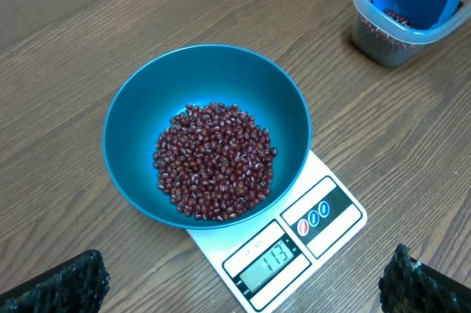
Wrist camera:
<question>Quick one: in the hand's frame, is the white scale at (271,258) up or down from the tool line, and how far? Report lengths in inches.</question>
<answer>In the gripper's frame, the vertical correction needed to align with the white scale at (271,258) is 5.1 inches down.</answer>
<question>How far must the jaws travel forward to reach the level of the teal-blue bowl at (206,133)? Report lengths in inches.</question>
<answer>About 8.0 inches, forward only.</answer>
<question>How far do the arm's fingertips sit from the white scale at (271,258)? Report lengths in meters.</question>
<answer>Estimated at 0.191 meters.</answer>
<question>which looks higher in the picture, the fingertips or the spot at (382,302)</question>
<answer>The fingertips are higher in the picture.</answer>
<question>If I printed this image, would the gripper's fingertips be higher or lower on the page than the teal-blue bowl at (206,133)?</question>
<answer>In the image, the gripper's fingertips appear lower than the teal-blue bowl at (206,133).</answer>
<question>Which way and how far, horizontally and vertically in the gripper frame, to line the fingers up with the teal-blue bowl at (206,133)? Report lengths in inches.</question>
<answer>In the tool frame, pointing the fingers straight at the teal-blue bowl at (206,133) calls for a shift of 1.7 inches left and 1.1 inches down.</answer>
